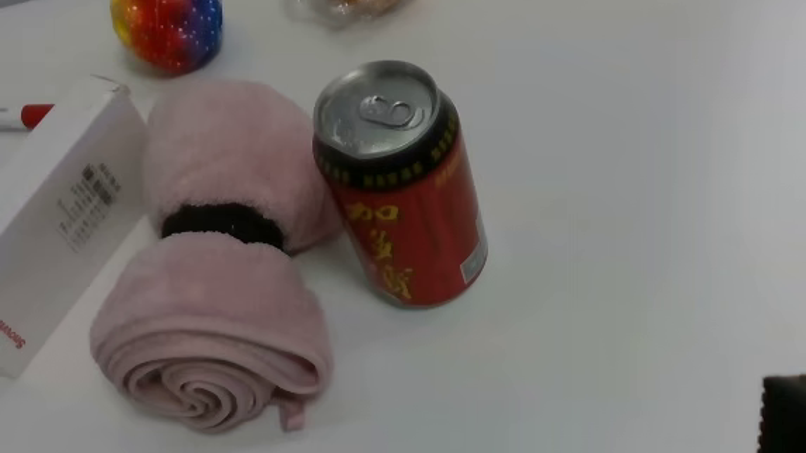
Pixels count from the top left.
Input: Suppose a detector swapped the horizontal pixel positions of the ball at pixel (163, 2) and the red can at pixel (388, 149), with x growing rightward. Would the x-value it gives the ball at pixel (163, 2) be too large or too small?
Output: Too large
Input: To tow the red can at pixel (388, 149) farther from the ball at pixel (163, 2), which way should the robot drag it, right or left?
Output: Right
